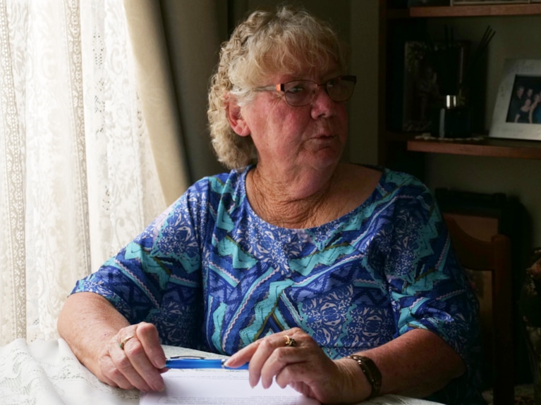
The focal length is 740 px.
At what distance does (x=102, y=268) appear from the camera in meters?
1.57

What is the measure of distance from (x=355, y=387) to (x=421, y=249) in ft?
1.42

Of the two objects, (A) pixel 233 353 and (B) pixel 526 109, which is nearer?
(A) pixel 233 353

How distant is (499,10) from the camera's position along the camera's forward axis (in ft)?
7.24

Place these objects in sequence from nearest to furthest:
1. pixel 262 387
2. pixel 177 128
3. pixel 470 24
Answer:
pixel 262 387 → pixel 177 128 → pixel 470 24

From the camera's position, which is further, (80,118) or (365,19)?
(365,19)

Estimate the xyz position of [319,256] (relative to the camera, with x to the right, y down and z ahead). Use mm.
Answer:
(103, 115, 1563)

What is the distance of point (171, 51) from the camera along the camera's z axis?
205cm

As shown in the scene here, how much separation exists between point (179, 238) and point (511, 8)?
1247 mm

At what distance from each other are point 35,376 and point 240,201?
2.22 feet

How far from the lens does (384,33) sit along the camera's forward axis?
2.52 metres

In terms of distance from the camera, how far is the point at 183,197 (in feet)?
5.62

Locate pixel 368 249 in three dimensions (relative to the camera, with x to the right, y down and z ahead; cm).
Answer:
(20, 10, 153)

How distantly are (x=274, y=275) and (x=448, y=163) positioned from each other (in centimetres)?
140

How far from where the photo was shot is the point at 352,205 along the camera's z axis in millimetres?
1611

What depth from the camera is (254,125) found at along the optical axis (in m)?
1.68

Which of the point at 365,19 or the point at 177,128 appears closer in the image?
the point at 177,128

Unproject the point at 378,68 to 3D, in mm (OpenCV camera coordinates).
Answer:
(389, -483, 2654)

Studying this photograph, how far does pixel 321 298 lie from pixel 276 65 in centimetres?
51

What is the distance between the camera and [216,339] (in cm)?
161

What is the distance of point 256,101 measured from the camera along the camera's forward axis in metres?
1.65

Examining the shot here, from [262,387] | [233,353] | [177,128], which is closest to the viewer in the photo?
[262,387]

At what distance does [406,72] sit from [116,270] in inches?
54.9
